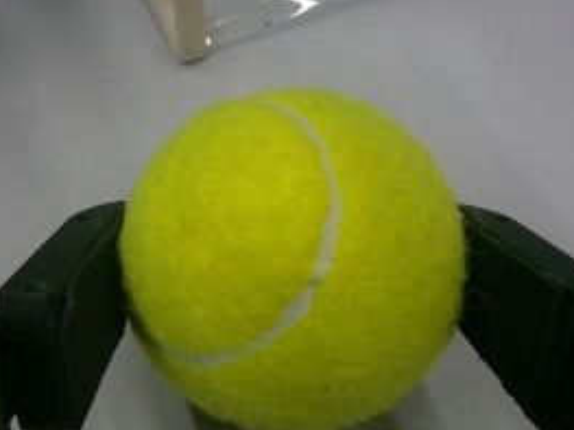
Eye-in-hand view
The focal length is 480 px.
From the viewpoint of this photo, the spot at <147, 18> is 17.4 cm away.
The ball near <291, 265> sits 5.9 cm from the camera.
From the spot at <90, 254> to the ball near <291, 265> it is 3.4 cm.
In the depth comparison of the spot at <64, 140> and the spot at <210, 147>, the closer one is the spot at <210, 147>.
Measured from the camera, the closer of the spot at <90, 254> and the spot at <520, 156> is the spot at <90, 254>.
